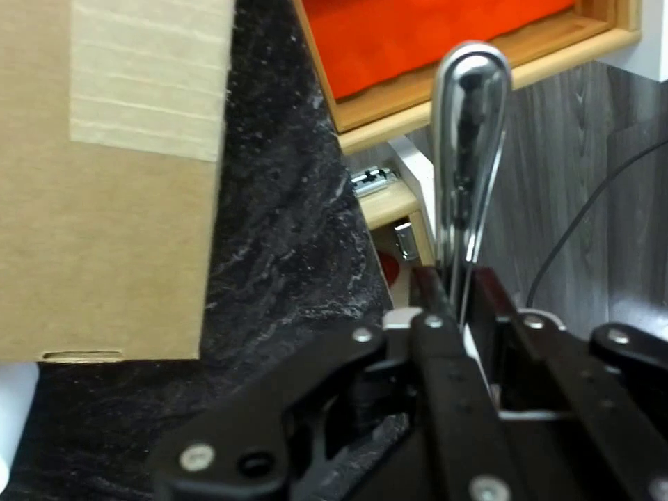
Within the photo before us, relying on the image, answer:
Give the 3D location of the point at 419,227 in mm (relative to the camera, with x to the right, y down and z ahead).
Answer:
(80, -21, 471)

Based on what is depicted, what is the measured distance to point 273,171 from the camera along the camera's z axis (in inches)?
13.44

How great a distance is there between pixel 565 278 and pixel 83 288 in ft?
5.846

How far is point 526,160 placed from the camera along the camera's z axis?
1.479 meters

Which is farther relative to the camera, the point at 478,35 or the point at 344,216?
the point at 478,35

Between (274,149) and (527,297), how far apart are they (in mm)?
1630

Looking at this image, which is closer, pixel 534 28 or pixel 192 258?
pixel 192 258

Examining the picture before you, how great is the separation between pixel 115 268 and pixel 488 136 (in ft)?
0.644

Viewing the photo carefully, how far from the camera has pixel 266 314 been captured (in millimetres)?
403

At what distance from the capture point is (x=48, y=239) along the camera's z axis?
9.69 inches

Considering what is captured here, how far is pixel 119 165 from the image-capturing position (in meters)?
0.235

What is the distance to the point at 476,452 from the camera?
0.246ft

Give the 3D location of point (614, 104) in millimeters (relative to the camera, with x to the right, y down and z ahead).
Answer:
(812, -422, 1432)

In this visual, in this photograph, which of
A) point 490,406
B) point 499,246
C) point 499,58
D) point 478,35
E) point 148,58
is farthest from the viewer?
point 499,246

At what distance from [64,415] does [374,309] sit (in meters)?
0.261

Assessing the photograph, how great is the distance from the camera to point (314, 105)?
32.4 cm

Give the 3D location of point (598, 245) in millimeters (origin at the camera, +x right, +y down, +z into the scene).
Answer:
(918, -18, 1723)

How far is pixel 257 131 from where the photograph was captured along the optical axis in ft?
1.066

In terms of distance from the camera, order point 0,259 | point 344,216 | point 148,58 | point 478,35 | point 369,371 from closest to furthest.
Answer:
point 369,371 < point 148,58 < point 0,259 < point 344,216 < point 478,35

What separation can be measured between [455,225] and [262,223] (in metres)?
0.222

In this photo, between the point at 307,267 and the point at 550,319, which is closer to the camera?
the point at 550,319

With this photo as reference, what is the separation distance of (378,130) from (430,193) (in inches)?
2.74

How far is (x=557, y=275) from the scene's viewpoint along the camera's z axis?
1.759m
